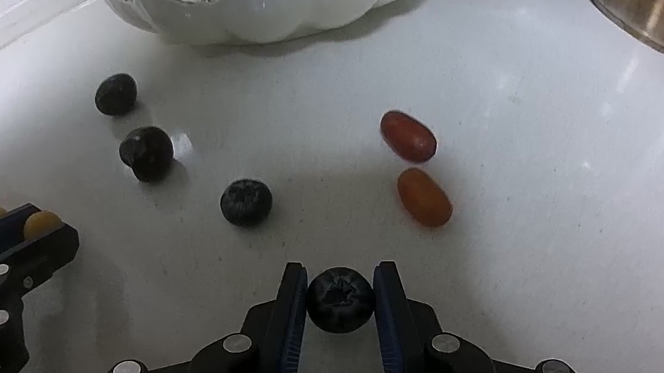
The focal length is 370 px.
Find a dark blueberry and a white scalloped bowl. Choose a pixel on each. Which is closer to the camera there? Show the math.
Dark blueberry: pixel (339, 295), depth ≈ 10.9 cm
White scalloped bowl: pixel (235, 14), depth ≈ 18.1 cm
Compare the depths: 10.9 < 18.1
Closer to the camera: dark blueberry
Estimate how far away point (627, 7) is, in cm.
25.9
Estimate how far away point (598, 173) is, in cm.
17.0
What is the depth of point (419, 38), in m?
0.245
